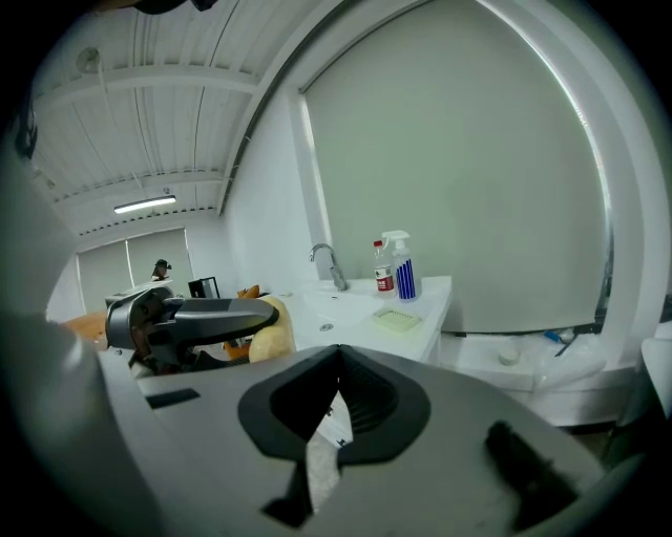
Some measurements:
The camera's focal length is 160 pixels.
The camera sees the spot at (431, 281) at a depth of 53 cm.
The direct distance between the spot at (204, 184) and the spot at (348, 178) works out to 348 cm.
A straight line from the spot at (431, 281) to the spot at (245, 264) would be 279 cm long.
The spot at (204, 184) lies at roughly 251 cm from the camera.
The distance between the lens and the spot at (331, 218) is 111 cm.
